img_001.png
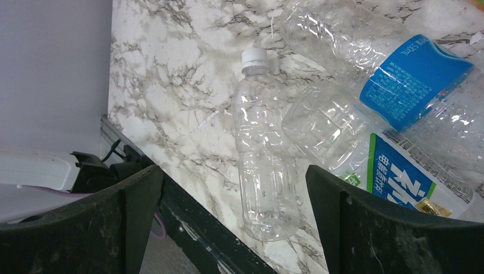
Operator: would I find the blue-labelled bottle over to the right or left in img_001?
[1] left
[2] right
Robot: [2]
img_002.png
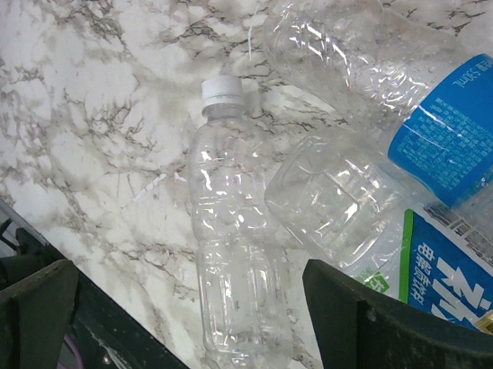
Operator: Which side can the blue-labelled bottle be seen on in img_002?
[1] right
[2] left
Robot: [1]
